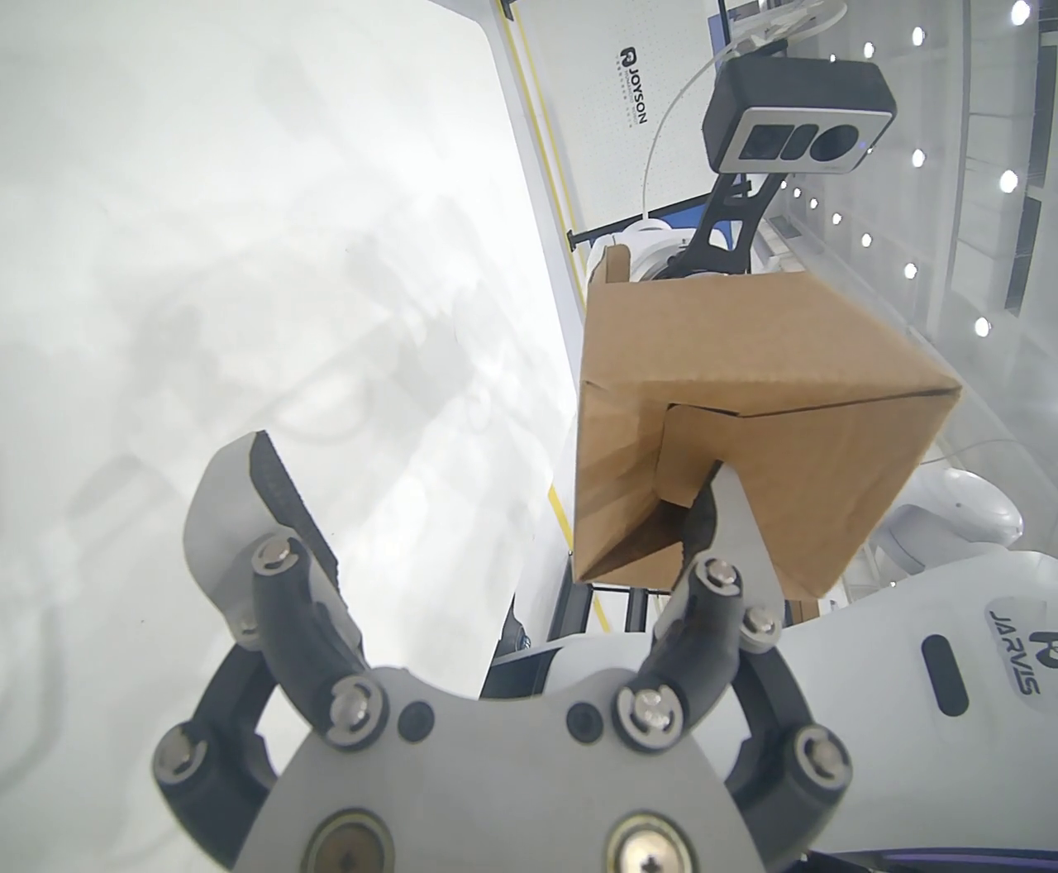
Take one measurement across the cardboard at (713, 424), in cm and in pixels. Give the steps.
True span ≈ 8.2 cm
Edges: (579, 411), (927, 447)
Span in pixels = √((927 − 579)² + (447 − 411)²) = 350 px
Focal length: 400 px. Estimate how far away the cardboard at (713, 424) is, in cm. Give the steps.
Depth = focal length × true span ÷ span in pixels = 400 × 8.2 ÷ 350 = 9.4 cm
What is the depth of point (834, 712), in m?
0.340
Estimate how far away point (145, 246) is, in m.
0.165
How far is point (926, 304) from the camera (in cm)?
393.4
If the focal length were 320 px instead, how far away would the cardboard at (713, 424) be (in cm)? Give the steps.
Depth = focal length × true span ÷ span in pixels = 320 × 8.2 ÷ 350 = 7.5 cm
